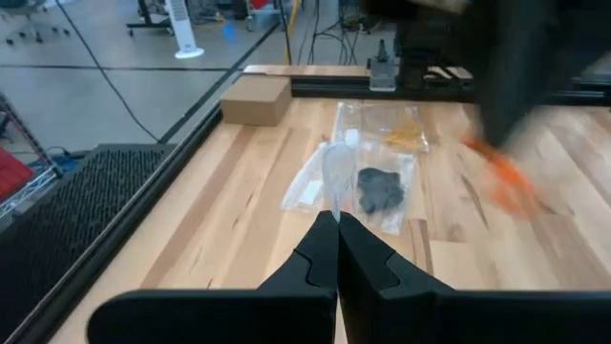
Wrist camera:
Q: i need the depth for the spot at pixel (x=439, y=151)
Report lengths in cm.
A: That's 48.7 centimeters.
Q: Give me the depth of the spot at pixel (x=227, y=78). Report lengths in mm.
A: 2763 millimeters, roughly.
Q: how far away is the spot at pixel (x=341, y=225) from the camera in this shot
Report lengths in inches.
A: Roughly 3.7 inches.
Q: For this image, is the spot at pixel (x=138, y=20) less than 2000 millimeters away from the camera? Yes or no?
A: No.
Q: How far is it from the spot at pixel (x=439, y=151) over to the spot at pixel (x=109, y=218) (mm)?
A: ~631 millimeters
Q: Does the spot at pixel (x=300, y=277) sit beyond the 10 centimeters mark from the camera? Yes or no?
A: No.
